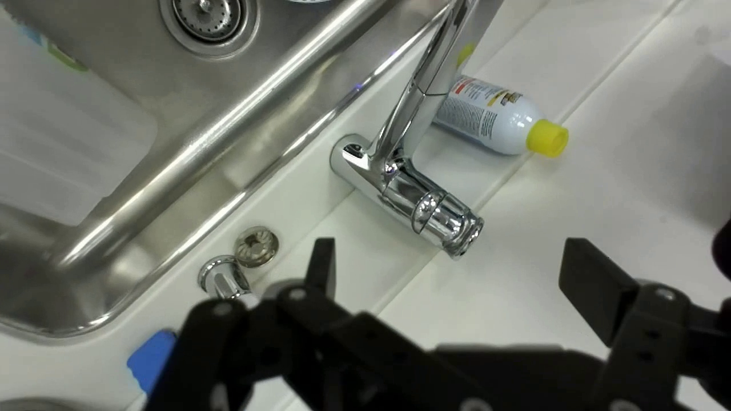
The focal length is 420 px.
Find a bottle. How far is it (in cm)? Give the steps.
Location: (486, 112)
Edges: (492, 149), (518, 93)
Span in the image = √((518 - 492)² + (149 - 93)²) = 62 px
Physical span ≈ 6.4 cm
Distance from the camera = focal length · physical span / span in the image = 420 · 6.4 / 62 = 43.4 cm
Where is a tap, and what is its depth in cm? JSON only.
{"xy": [372, 163], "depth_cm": 45.9}
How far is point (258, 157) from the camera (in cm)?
52.0
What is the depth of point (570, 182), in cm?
45.5
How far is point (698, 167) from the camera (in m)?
0.407
